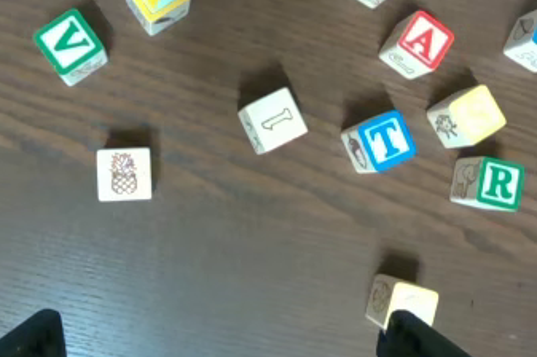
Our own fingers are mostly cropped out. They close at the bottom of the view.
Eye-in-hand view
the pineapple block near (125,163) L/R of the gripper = left
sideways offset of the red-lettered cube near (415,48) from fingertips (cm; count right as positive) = +12.4
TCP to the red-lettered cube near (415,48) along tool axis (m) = 0.251
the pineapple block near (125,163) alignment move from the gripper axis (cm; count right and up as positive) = (-5.3, -6.2)
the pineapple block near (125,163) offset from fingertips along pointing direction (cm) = 19.6
